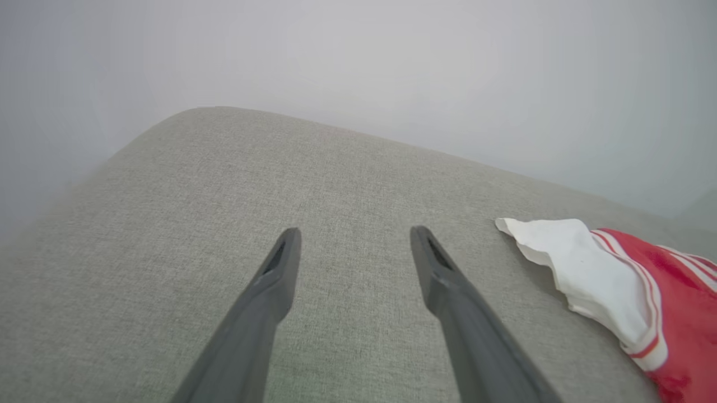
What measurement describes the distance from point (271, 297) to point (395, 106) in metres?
0.489

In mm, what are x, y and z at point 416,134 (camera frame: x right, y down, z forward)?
(119, -120, 547)

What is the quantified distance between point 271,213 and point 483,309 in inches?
7.63

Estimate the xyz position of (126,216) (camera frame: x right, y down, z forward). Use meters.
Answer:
(-0.181, 0.017, 0.213)

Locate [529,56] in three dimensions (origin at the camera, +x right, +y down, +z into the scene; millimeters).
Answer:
(279, -223, 435)

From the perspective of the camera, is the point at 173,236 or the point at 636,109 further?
the point at 636,109

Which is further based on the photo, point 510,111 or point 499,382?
point 510,111

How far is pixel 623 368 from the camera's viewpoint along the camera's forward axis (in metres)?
0.182

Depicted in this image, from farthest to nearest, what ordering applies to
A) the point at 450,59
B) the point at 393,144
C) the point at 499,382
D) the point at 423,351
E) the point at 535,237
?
the point at 450,59, the point at 393,144, the point at 535,237, the point at 423,351, the point at 499,382

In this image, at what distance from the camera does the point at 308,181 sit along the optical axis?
10.69 inches

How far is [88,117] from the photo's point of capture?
599 mm

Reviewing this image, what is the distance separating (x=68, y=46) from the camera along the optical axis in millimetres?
505

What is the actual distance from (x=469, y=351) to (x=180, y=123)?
1.261 feet

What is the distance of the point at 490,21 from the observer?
0.410 meters

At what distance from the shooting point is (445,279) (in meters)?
0.077

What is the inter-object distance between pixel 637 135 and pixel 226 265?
0.708 meters

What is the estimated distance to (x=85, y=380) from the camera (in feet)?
0.437

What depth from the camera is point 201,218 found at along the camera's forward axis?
21.9 cm

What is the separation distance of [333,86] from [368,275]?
1.320 ft

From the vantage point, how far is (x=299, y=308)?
0.579 ft

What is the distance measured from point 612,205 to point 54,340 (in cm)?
54.5

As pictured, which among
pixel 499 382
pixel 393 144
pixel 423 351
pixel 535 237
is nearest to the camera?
pixel 499 382

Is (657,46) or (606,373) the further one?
(657,46)
